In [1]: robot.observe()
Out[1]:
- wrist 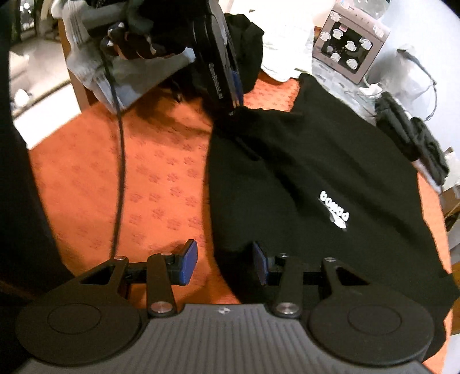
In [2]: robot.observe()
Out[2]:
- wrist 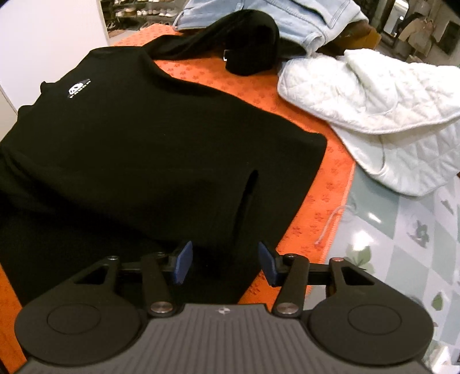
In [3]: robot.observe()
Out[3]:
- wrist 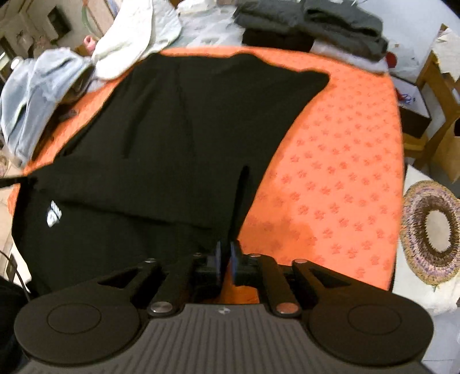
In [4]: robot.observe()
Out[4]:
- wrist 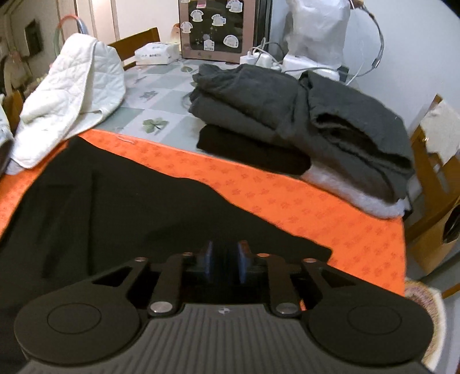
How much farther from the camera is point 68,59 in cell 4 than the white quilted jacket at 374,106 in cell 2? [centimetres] 6.1 centimetres
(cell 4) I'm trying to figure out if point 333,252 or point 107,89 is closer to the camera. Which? Point 333,252
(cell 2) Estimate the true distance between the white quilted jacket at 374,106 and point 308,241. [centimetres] 24.8 centimetres
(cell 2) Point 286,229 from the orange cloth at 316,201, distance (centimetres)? 5.7 centimetres
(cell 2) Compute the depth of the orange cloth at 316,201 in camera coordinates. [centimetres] 24.2 centimetres
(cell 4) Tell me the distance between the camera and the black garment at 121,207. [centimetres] 23.8 centimetres
